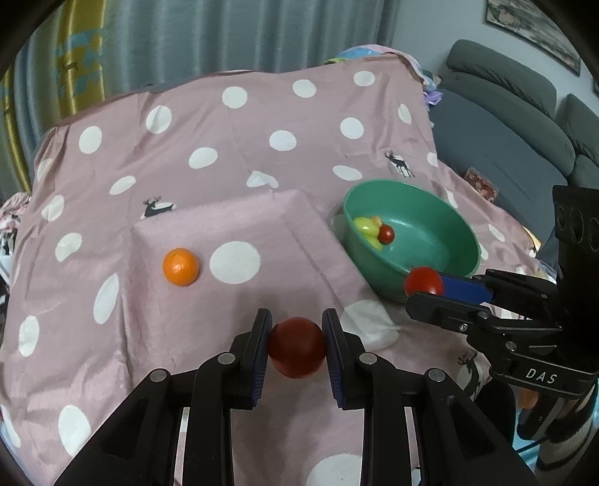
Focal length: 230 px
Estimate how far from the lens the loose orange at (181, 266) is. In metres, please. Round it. 0.24 m
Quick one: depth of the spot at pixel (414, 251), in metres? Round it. 0.34 m
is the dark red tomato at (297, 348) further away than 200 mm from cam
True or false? false
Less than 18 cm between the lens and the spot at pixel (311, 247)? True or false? false
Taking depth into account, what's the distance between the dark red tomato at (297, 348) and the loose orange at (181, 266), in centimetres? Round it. 20 cm
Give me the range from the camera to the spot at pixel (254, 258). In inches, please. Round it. 12 in
